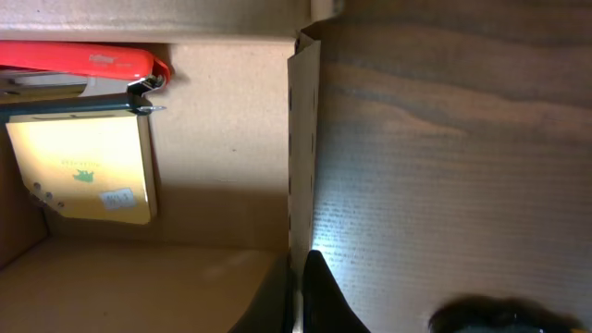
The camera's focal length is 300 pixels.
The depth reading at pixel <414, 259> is 194 millimetres.
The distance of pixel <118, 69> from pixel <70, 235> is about 135 millimetres.
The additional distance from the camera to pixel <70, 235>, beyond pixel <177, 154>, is 29 millimetres.
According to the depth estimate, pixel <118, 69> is 148 millimetres from the camera.
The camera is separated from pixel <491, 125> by 157 millimetres.
